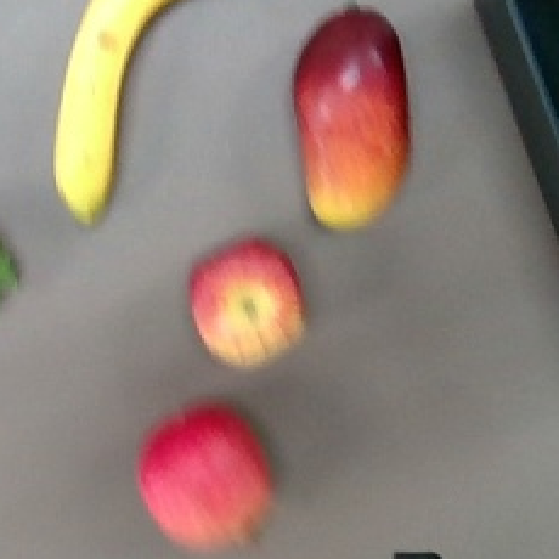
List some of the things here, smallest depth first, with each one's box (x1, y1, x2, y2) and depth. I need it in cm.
1. red apple: [294, 5, 411, 231]; 50.5 cm
2. red apple: [190, 238, 306, 367]; 51.4 cm
3. red apple: [139, 401, 272, 552]; 53.6 cm

